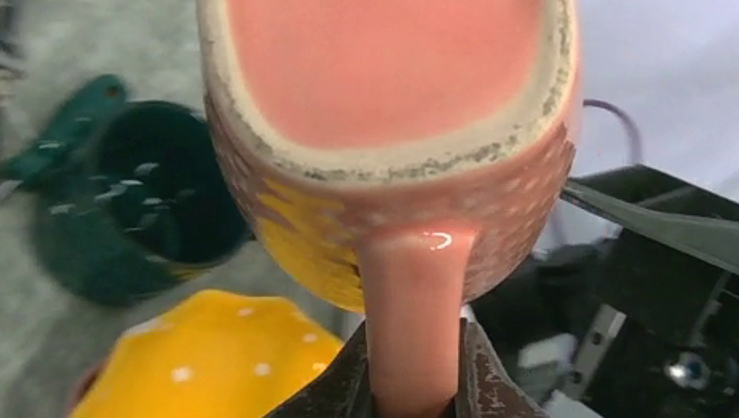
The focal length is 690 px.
nearer the camera? the point at x=537, y=313 or the point at x=307, y=43

point at x=307, y=43

Give the depth of the small pink mug located at x=388, y=74 relative to the camera. Measure in cm. Just the number.

7.9

Depth estimate for the point at x=329, y=82, please. Measure in cm. Just the number.

8.0

What depth does the camera see the point at x=162, y=153 at in cm? Just the number.

39.4

The point at x=32, y=0 and the point at x=385, y=47: which is further from the camera?

point at x=32, y=0

Guess how far the point at x=457, y=200 is from the lens. Measure in cm. Just the number.

8.2

